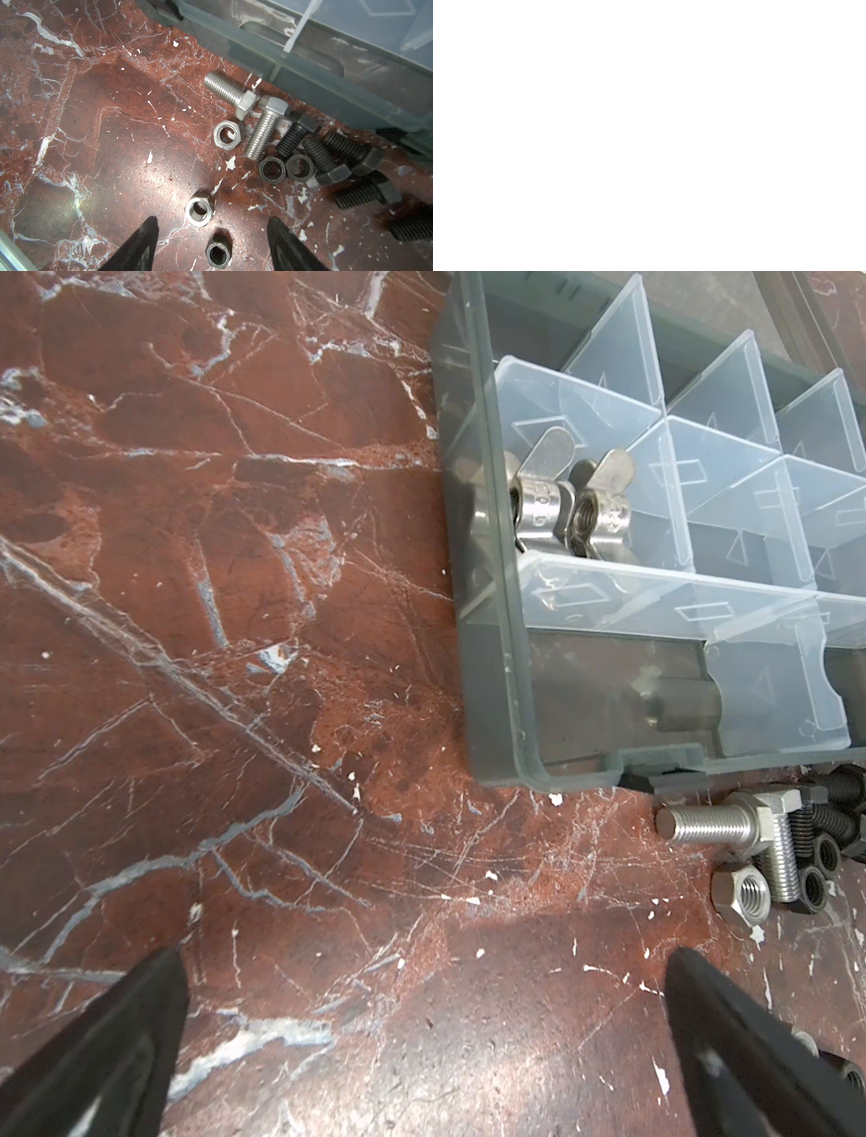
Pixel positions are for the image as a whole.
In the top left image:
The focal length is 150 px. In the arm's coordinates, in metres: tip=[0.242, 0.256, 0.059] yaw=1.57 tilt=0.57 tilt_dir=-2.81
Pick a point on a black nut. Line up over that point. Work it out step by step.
Black nut: pixel (218, 254)
Where the gripper would land: (220, 197)
Offset right in the image ≈ -0.003 m
Offset up in the image ≈ -0.045 m
Image right, in the arm's axes = (cos(yaw), sin(yaw)) = (cos(1.57), sin(1.57)) = (0.001, 1.000)
Image up, in the arm's axes = (-sin(yaw), cos(yaw)) = (-1.000, 0.001)
Move = offset right · image right + offset up · image up = -0.003 · (0.001, 1.000) + (-0.045) · (-1.000, 0.001) = (0.045, -0.003) m
Target = tip + move = (0.242, 0.256) + (0.045, -0.003) = (0.287, 0.253) m
Distance to move = √(0.045² + (-0.003)²) = 0.045 m
Lined up to begin with (within 0.02 m)? 0.045 ≥ 0.02, so no
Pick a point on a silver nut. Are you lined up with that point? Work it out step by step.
Silver nut: pixel (199, 211)
Where the gripper would land: (220, 197)
Offset right in the image ≈ -0.020 m
Offset up in the image ≈ -0.013 m
Image right, in the arm's axes = (cos(yaw), sin(yaw)) = (cos(1.57), sin(1.57)) = (0.001, 1.000)
Image up, in the arm's axes = (-sin(yaw), cos(yaw)) = (-1.000, 0.001)
Move = offset right · image right + offset up · image up = -0.020 · (0.001, 1.000) + (-0.013) · (-1.000, 0.001) = (0.013, -0.020) m
Target = tip + move = (0.242, 0.256) + (0.013, -0.020) = (0.255, 0.236) m
Distance to move = √(0.013² + (-0.020)²) = 0.024 m
Lined up (within 0.02 m)? 0.024 ≥ 0.02, so no
